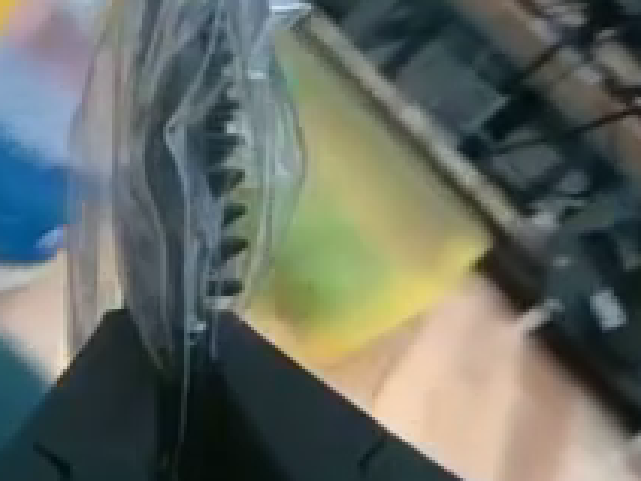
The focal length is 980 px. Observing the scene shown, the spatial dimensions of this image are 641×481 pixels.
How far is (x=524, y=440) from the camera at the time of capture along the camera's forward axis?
603mm

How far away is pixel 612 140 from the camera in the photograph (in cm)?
202.5

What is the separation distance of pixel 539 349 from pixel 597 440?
0.234ft

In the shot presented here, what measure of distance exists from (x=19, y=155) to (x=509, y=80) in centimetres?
173.6

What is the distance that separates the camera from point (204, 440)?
0.089m

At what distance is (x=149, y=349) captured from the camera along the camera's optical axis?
95 mm

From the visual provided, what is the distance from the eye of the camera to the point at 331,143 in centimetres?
59.1

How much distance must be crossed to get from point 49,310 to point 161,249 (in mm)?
272

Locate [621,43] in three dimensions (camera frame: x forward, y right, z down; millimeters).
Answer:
(2261, 620, -423)

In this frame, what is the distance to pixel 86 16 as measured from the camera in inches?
10.38

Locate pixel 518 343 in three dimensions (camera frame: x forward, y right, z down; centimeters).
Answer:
(71.0, 12.6, 6.8)

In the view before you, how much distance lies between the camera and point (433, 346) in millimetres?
599

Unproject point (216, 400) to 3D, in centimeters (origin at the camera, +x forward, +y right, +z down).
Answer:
(8.6, -0.9, 1.4)

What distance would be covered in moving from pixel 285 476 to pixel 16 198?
25.0 centimetres

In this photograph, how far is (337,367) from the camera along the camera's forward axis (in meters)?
0.495

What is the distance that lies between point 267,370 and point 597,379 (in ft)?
2.248

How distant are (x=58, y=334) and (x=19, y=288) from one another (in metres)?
0.022

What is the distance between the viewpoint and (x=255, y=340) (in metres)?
0.097
